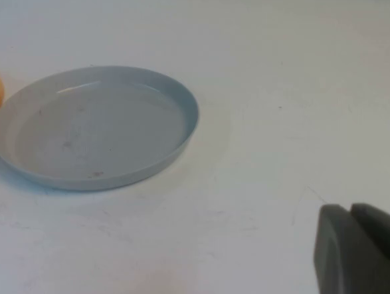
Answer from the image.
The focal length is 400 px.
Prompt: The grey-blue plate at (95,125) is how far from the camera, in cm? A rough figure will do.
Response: The camera is 39 centimetres from the grey-blue plate at (95,125).

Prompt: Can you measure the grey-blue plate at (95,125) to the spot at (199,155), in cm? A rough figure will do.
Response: Close to 11 centimetres.

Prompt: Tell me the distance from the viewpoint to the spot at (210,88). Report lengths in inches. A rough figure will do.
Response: I'd say 18 inches.

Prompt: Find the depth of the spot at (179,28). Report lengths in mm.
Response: About 577 millimetres from the camera.

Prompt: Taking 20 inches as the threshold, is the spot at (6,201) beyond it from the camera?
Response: nope

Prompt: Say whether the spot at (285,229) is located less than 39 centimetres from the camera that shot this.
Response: yep

